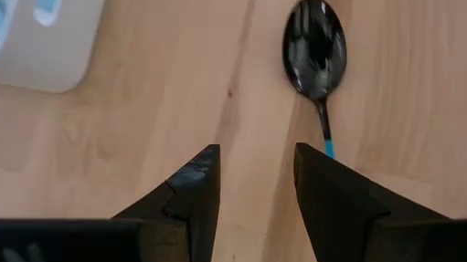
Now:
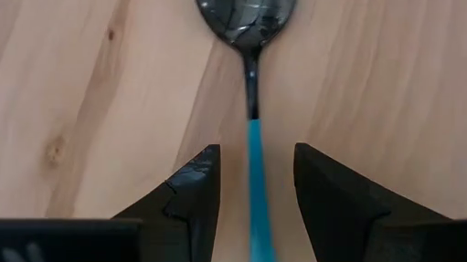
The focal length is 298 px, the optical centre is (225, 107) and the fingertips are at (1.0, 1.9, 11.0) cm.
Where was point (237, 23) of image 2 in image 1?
[310, 81]
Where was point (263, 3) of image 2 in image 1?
[326, 67]
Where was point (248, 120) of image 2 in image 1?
[324, 141]
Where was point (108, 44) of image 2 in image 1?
[229, 100]
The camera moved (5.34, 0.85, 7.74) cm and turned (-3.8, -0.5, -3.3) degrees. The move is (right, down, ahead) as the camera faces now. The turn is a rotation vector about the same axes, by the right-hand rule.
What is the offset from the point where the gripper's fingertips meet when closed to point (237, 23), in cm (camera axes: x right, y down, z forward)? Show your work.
Match in image 1: (310, 81)
Lens distortion: small
Without the rotation = (310, 81) rotated by (3.8, 0.5, 3.3) degrees = (315, 66)
Disparity in x = 315 - 237 = 78 px
Pixels from centre = 315 - 225 = 90 px
Depth = (focal length * move right - pixels from centre * move ahead) / disparity = (298 * 5.34 - 90 * 7.74) / 78 = (1591.32 - 696.6) / 78 = 894.72 / 78 = 11.5 cm
Right of the camera = (x - centre x) * depth / focal length = (237 - 225) * 11.5 / 298 = 0.5 cm
Down from the camera = (y - centre y) * depth / focal length = (23 - 107) * 11.5 / 298 = -3.2 cm
From the fingertips = (right, down, depth) - fingertips = (0.5, -3.2, 11.5) - (1.0, 1.9, 11.0) = (-0.5, -5.1, 0.5) cm
Is that point where the fingertips would close? no
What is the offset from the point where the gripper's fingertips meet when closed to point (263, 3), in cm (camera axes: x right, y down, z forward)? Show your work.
Match in image 1: (326, 67)
Lens distortion: small
Without the rotation = (326, 67) rotated by (3.8, 0.5, 3.3) degrees = (333, 53)
Disparity in x = 333 - 263 = 70 px
Pixels from centre = 333 - 225 = 108 px
Depth = (focal length * move right - pixels from centre * move ahead) / disparity = (298 * 5.34 - 108 * 7.74) / 70 = (1591.32 - 835.92) / 70 = 755.4 / 70 = 10.8 cm
Right of the camera = (x - centre x) * depth / focal length = (263 - 225) * 10.8 / 298 = 1.4 cm
Down from the camera = (y - centre y) * depth / focal length = (3 - 107) * 10.8 / 298 = -3.8 cm
From the fingertips = (right, down, depth) - fingertips = (1.4, -3.8, 10.8) - (1.0, 1.9, 11.0) = (0.4, -5.7, -0.2) cm
Is that point where the fingertips would close? no
